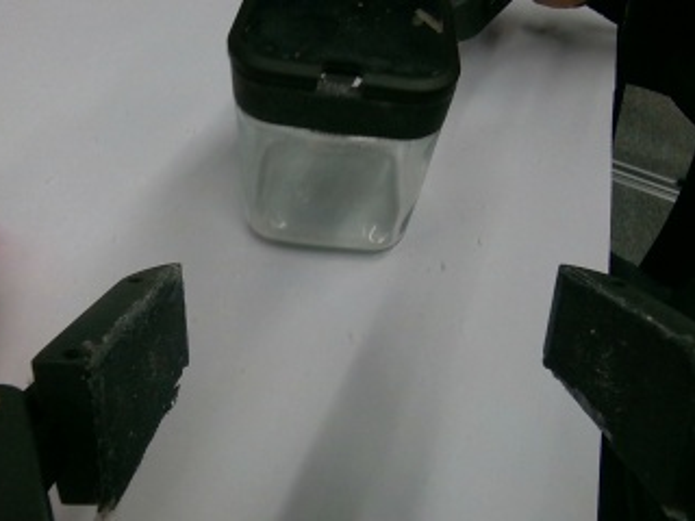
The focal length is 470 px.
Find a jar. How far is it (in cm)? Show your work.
Location: (339, 131)
Endpoints: (239, 125), (441, 125)
Size in pixels = 441 - 239 = 202 px
Actual size: about 6.6 cm
Distance = focal length * actual size / size in pixels = 470 * 6.6 / 202 = 15.4 cm
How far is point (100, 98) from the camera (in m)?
0.260
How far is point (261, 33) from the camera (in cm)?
14.4
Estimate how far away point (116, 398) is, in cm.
6.9
